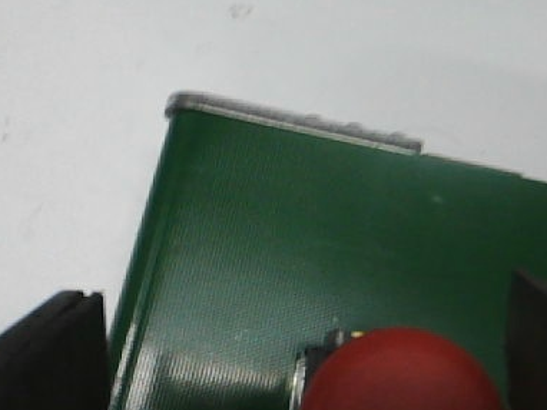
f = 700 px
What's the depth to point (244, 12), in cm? roughly 30.1 cm
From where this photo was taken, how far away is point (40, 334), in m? roughly 0.097 m
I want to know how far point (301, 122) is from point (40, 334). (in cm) roughly 13.0 cm
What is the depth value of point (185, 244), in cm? roughly 20.4 cm
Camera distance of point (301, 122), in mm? roughly 214 mm
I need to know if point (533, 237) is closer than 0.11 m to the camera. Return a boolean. false
